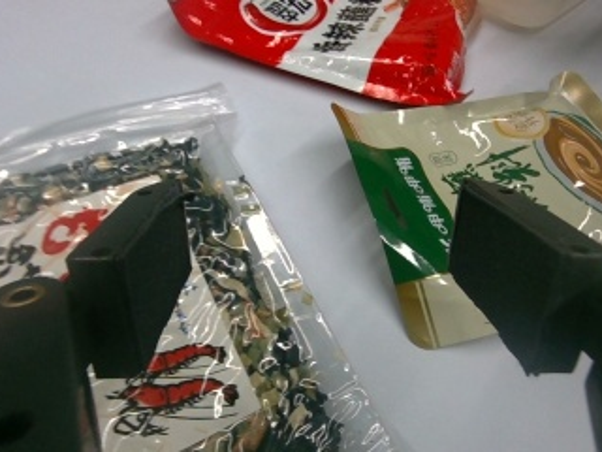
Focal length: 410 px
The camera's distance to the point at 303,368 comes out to 15.5cm.
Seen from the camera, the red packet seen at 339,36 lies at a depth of 28.7cm.
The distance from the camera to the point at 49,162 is 20.3cm.
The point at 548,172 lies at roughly 21.5cm from the camera.
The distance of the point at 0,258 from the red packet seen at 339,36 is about 24.3cm.
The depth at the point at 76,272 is 7.3cm.
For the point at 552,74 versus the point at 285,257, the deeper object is the point at 552,74.
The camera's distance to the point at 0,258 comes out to 16.8cm.
